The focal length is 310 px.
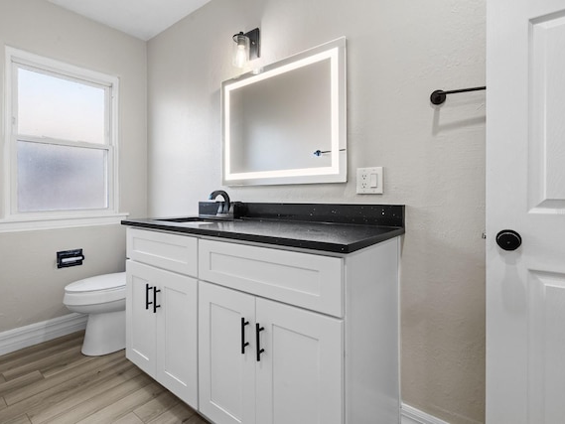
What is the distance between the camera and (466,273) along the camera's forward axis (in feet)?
4.03

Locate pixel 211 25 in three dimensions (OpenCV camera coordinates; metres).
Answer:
(-0.51, -1.34, 2.23)

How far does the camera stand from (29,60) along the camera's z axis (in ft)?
7.07

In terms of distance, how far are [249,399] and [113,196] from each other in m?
2.15

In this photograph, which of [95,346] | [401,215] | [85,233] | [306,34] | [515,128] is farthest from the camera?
[85,233]

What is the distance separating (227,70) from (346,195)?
1256 millimetres

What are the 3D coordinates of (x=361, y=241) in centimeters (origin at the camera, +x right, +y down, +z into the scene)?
(25, 9, 99)

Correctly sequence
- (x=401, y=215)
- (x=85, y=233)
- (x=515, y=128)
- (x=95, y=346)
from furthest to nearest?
1. (x=85, y=233)
2. (x=95, y=346)
3. (x=401, y=215)
4. (x=515, y=128)

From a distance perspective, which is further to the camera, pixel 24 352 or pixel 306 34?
pixel 24 352

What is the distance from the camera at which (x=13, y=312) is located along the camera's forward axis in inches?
83.3

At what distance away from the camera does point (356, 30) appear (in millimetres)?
1496

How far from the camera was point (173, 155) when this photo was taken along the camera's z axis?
2571mm

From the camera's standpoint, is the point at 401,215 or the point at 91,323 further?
the point at 91,323

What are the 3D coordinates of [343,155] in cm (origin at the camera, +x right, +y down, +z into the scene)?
(30, -28, 154)

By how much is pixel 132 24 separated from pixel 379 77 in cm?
220

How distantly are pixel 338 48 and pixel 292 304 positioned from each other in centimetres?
125

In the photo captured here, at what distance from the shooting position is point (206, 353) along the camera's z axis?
1.34m

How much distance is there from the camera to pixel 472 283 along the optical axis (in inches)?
47.9

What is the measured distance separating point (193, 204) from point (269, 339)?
1.53 meters

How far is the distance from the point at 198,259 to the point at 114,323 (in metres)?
1.19

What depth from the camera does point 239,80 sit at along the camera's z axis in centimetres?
203

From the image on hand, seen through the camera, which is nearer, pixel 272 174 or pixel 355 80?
pixel 355 80

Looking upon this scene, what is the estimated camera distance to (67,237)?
237 cm
